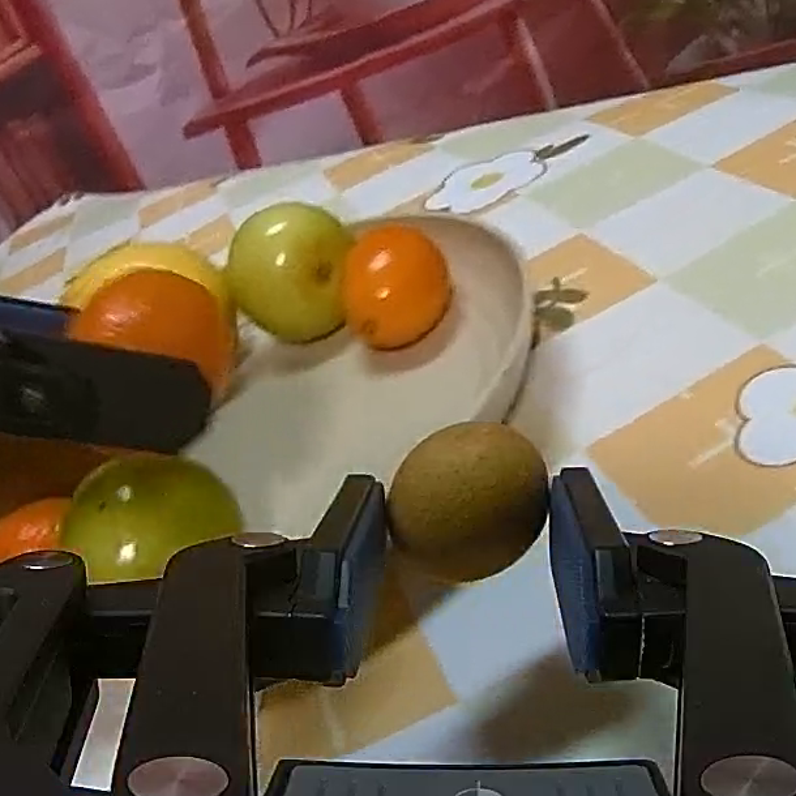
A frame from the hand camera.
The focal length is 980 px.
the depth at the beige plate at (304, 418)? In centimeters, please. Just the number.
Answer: 30.1
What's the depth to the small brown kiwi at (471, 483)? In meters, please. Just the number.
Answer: 0.145
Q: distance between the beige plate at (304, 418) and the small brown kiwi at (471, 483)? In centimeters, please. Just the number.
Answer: 16.5
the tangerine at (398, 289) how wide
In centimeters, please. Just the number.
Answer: 3.5
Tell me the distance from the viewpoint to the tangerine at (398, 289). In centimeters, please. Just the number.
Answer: 30.2
